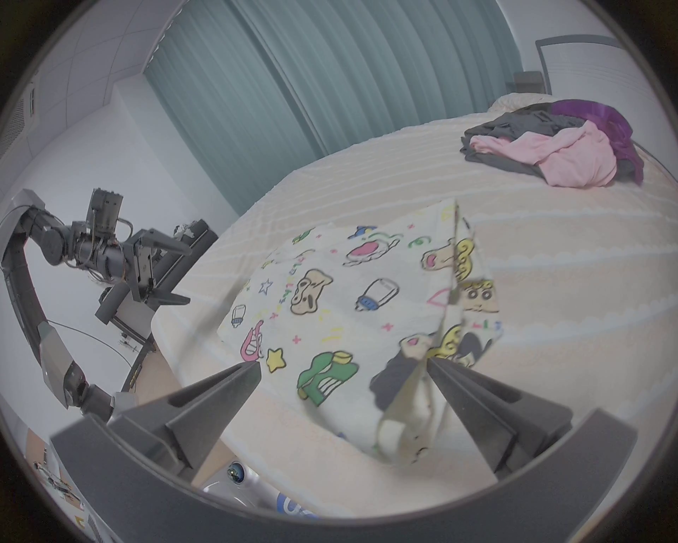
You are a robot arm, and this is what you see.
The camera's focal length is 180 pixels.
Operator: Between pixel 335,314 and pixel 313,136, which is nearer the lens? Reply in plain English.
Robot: It looks like pixel 335,314 is nearer.
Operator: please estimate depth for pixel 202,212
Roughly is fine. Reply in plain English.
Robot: About 1.9 m from the camera.
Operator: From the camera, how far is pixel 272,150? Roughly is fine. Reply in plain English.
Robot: The depth is 1.5 m.
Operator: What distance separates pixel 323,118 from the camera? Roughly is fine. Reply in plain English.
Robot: The depth is 1.2 m.
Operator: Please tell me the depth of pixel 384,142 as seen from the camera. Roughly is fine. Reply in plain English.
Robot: The depth is 0.8 m.
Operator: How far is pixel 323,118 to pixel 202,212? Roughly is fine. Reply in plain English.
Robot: 1.8 m
